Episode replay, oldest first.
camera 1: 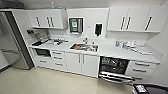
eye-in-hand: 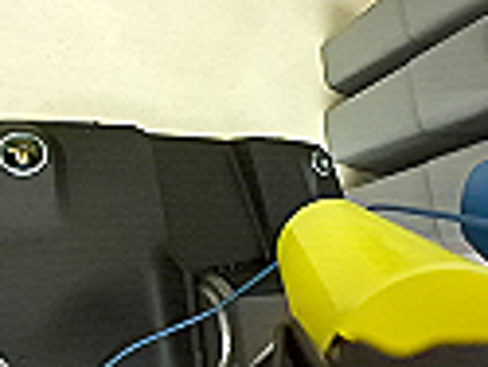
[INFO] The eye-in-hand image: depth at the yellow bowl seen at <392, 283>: 14.4 cm
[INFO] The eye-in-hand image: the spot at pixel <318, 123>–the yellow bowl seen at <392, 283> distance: 93.8 cm
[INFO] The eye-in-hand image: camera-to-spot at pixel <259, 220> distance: 62.8 cm
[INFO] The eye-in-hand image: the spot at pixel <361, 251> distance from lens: 16.9 cm
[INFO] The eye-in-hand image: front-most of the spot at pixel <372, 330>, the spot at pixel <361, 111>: the spot at pixel <372, 330>
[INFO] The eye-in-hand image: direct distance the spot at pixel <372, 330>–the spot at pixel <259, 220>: 46.6 cm
